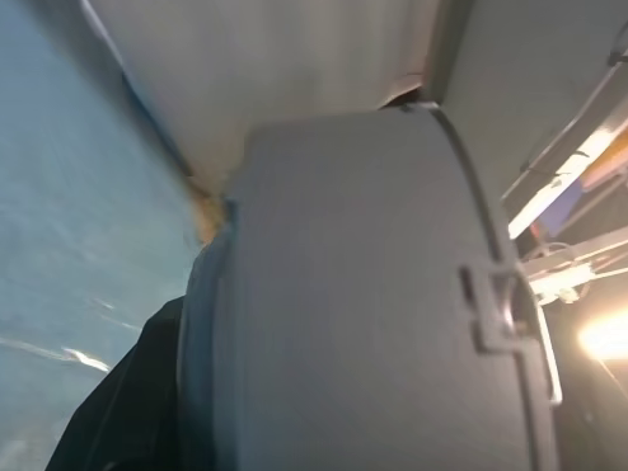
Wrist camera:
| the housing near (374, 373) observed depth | 59 mm |
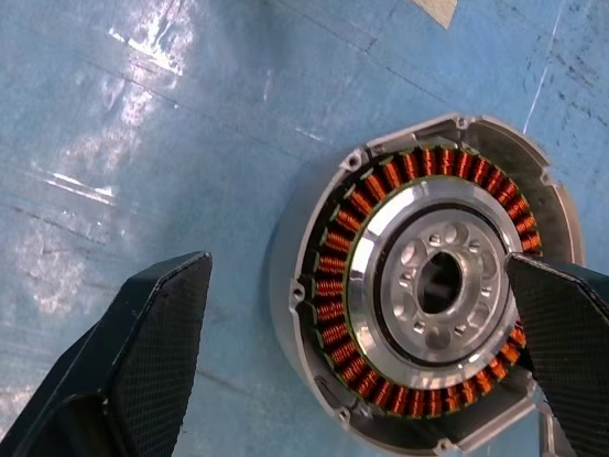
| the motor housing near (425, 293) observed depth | 124 mm |
